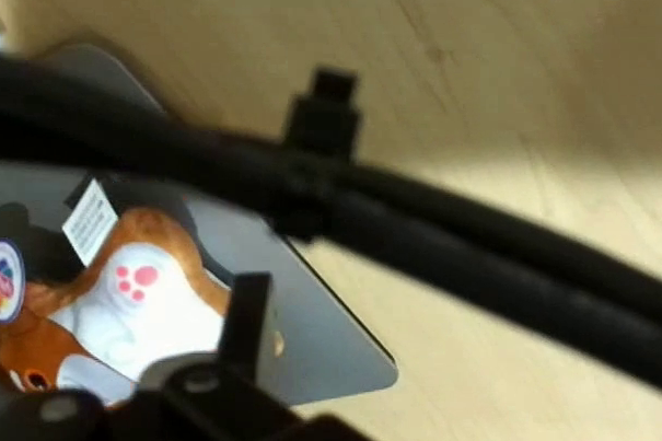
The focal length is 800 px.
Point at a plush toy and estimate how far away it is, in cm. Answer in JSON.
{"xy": [134, 315], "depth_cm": 32.9}
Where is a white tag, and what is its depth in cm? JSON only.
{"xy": [90, 222], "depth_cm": 34.6}
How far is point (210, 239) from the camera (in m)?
0.374
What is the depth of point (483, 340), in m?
0.403
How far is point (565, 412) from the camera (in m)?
0.432
